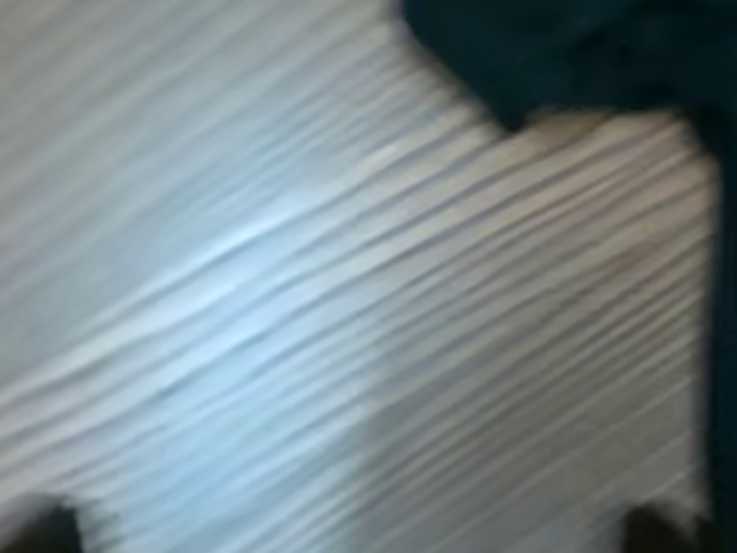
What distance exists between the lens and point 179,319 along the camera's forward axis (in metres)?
0.30

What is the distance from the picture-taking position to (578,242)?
30.7 cm

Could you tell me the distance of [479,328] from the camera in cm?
30.5

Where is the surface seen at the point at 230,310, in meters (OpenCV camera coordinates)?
(-0.044, 0.010, 0.305)

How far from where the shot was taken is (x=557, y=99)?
0.29 m

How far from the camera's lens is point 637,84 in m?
0.29

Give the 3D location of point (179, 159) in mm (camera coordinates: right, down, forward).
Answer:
(-61, -38, 308)

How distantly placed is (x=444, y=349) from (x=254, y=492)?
7.3 centimetres

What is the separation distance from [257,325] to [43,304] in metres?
0.07

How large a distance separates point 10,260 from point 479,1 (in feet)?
0.55

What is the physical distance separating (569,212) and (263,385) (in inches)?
4.36

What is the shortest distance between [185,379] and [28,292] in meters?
0.06

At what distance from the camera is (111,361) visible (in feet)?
1.00

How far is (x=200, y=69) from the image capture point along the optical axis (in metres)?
0.31

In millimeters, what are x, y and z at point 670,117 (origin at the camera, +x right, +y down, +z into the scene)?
(97, -51, 308)

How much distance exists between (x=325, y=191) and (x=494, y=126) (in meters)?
0.06

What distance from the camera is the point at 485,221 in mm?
307

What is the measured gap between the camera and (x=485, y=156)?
30.8cm
